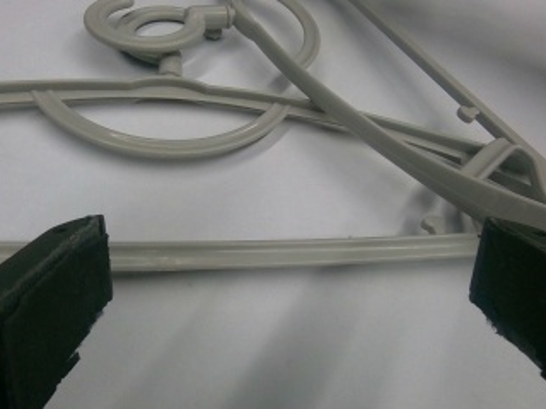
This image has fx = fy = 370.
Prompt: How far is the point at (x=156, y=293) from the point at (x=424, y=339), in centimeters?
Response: Best guess: 10.6 cm.

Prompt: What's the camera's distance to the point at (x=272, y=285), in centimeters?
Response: That's 14.8 cm.

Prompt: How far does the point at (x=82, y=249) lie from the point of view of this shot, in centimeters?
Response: It's 7.5 cm away.

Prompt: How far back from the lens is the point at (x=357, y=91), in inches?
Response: Its depth is about 9.3 in.

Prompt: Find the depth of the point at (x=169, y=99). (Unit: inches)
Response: About 7.5 in.

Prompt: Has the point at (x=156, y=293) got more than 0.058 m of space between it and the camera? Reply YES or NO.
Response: YES.

